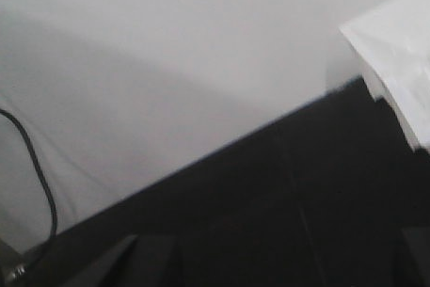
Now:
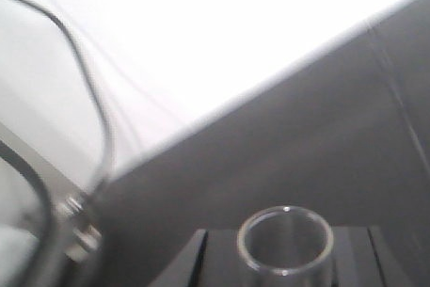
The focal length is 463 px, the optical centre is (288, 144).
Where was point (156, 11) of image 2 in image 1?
[102, 109]
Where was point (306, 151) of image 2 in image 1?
[226, 225]
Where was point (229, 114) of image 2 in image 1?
[158, 188]
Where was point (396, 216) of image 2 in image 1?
[290, 278]
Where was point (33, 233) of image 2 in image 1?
out of view
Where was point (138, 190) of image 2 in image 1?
[74, 256]
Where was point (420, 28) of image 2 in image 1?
[310, 131]
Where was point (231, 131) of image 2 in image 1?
[161, 204]
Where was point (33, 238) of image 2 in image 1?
out of view
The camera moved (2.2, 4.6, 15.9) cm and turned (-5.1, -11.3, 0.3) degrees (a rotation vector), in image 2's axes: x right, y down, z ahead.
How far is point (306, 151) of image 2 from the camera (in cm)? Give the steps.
Same point in image 1: (226, 225)
Lens distortion: small
Without the rotation = (226, 225) rotated by (5.1, 11.3, -0.3) degrees = (318, 183)
Parallax in y = 183 - 151 = 32 px
Pixels from centre = 183 - 144 = 39 px
Depth = (focal length · move down - pixels from centre · move ahead) / parallax = (463 · 4.6 - 39 · 15.9) / 32 = (2129.8 - 620.1) / 32 = 1509.7 / 32 = 47.2 cm
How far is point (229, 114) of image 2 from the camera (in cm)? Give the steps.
Same point in image 1: (158, 188)
Lens distortion: small
Without the rotation = (158, 188) rotated by (5.1, 11.3, -0.3) degrees = (253, 146)
Parallax in y = 146 - 114 = 32 px
Pixels from centre = 146 - 144 = 2 px
Depth = (focal length · move down - pixels from centre · move ahead) / parallax = (463 · 4.6 - 2 · 15.9) / 32 = (2129.8 - 31.8) / 32 = 2098 / 32 = 65.6 cm
